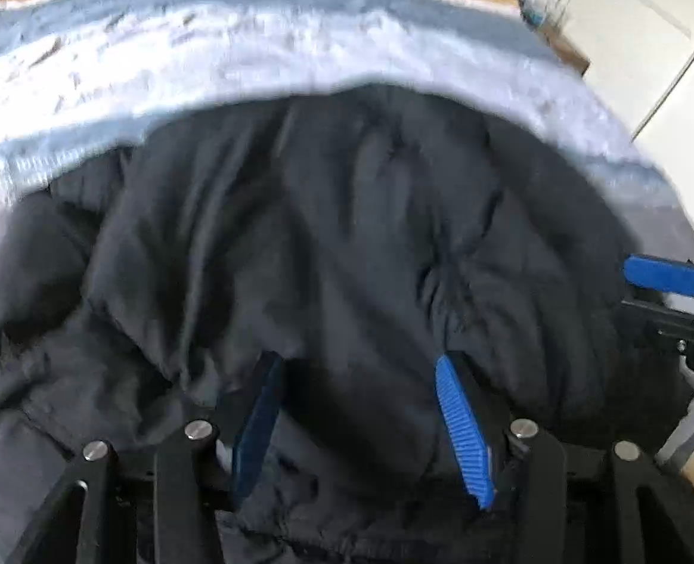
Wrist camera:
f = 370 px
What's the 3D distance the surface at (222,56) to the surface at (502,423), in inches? 19.2 inches.
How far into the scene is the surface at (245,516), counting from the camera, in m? 0.107 meters.
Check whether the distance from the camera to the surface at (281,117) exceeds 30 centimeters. No.
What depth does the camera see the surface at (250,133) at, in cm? 16.3 centimeters.
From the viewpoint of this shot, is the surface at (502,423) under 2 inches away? No.
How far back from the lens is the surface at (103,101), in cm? 31.6 centimeters.
